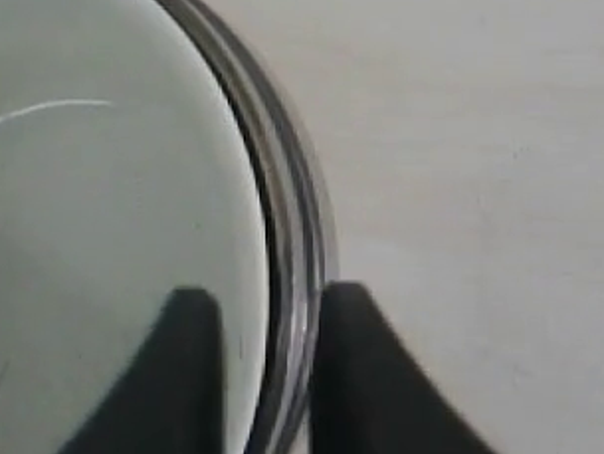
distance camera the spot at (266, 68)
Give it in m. 0.243 m
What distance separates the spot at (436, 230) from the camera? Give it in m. 0.235 m
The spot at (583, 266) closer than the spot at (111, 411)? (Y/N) N
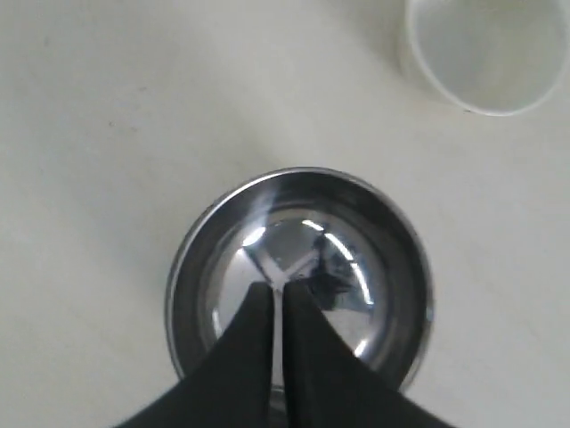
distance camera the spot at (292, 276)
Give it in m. 0.252 m
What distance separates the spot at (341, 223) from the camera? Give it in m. 0.250 m
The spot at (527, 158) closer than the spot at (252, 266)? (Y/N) N
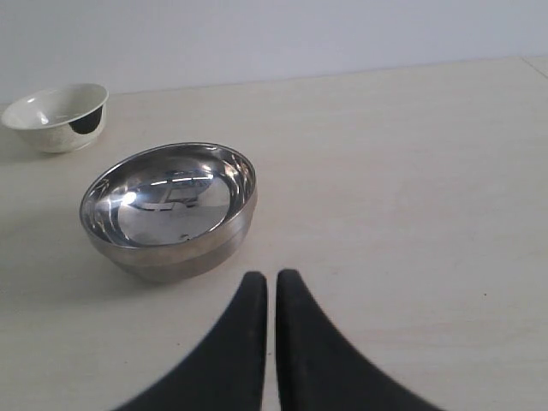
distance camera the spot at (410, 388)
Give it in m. 0.262 m
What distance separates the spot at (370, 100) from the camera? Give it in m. 0.579 m
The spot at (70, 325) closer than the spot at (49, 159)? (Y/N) Y
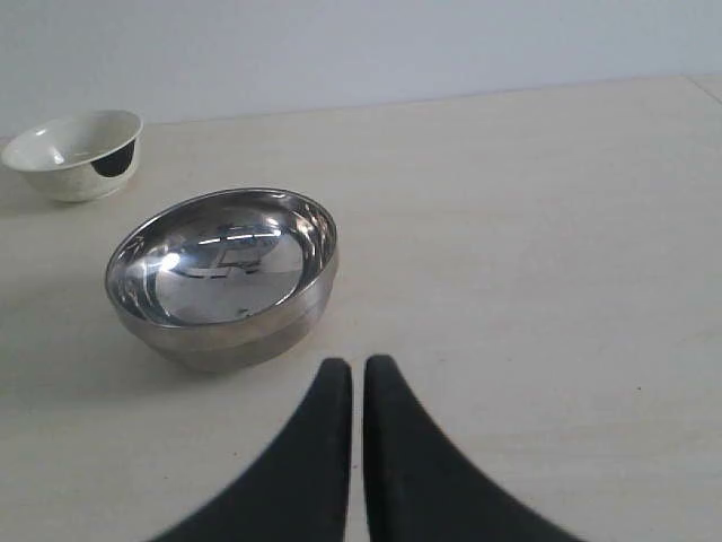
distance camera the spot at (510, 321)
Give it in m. 0.361 m
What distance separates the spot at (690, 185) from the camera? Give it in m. 0.471 m
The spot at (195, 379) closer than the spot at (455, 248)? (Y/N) Y
